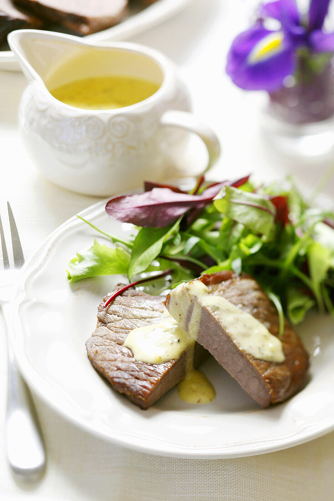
- distance camera the sliced roast beef at pixel <236, 358>
- 39.8 cm or so.
- What's the camera depth reading for the jug spout at pixel <40, 50>?
- 45.5 cm or so.
- Estimate the distance that separates the white ceramic sauce jug at pixel <103, 131> and the creamy mustard sauce at pixel <226, 318>.
- Looks like 13.9 cm.
